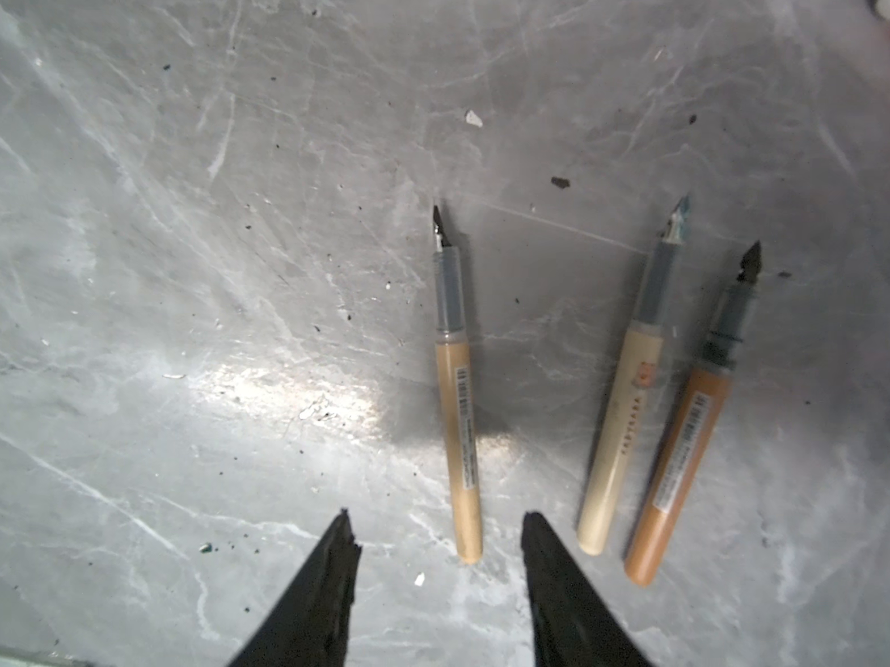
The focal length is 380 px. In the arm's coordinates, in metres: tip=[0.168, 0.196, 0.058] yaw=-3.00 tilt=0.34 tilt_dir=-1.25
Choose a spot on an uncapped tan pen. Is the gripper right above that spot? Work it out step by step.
Uncapped tan pen: pixel (458, 410)
Going straight down, the gripper lands at: (439, 445)
Error right in the picture ≈ 0.007 m
Error up in the picture ≈ 0.014 m
Picture right, in the arm's axes = (cos(yaw), sin(yaw)) = (cos(-3.00), sin(-3.00)) = (-0.990, -0.141)
Picture up, in the arm's axes = (-sin(yaw), cos(yaw)) = (0.141, -0.990)
Move = error right * picture right + error up * picture up = 0.007 * (-0.990, -0.141) + 0.014 * (0.141, -0.990) = (-0.005, -0.015) m
Target = tip + move = (0.168, 0.196) + (-0.005, -0.015) = (0.163, 0.181) m
Distance to move = sqrt((-0.005)^2 + (-0.015)^2) = 0.016 m
Lined up (within 0.02 m)? 0.016 < 0.02, so yes
